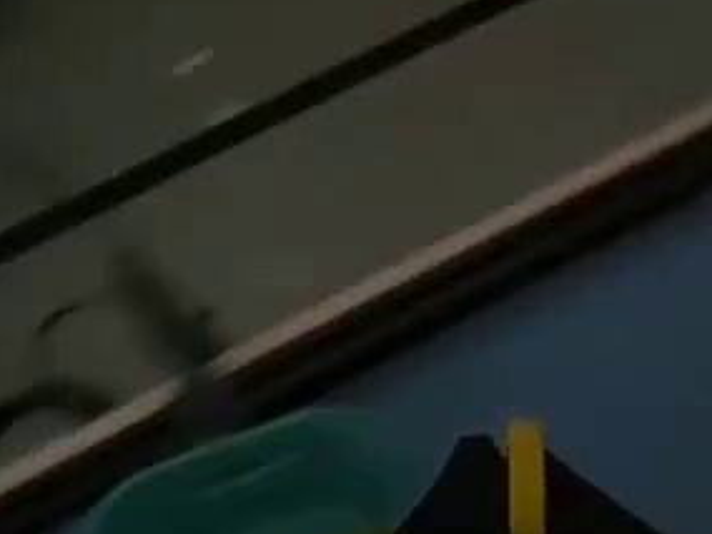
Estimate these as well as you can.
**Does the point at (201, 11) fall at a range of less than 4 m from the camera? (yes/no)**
yes

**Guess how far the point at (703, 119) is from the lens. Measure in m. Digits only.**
0.37

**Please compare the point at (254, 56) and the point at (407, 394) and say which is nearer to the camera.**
point at (407, 394)

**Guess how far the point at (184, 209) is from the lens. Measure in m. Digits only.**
1.62

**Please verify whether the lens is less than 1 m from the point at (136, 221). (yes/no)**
no

